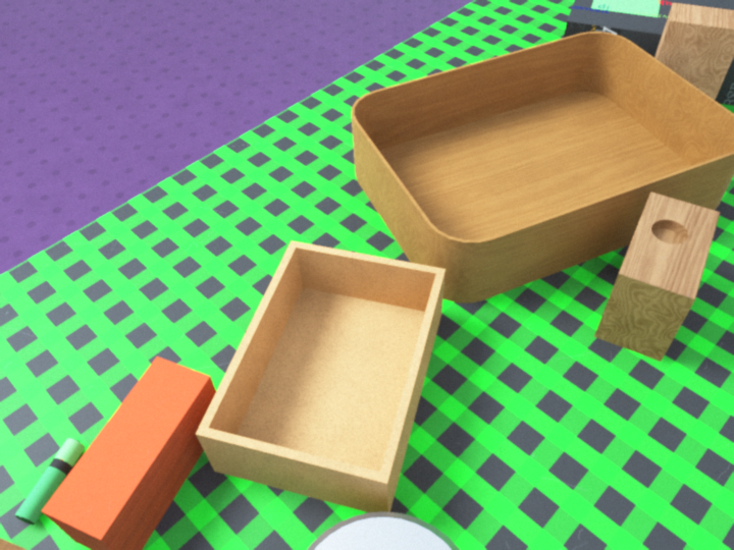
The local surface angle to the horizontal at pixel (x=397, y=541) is 0 deg.
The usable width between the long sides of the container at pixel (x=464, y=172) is 16.4 cm.
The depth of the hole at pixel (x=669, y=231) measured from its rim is 0.7 cm.
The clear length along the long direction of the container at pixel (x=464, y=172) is 23.1 cm.
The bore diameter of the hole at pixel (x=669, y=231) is 2.0 cm.
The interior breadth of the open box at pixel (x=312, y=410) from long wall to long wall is 8.6 cm.
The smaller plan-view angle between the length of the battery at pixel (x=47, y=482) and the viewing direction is 21 deg.
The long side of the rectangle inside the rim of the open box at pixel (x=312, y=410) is 12.4 cm.
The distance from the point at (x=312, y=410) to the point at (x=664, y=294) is 19.9 cm.
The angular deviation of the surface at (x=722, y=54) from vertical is 0 deg.
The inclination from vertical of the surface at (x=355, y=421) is 90 deg.
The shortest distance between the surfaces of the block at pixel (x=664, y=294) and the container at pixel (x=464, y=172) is 0.8 cm.
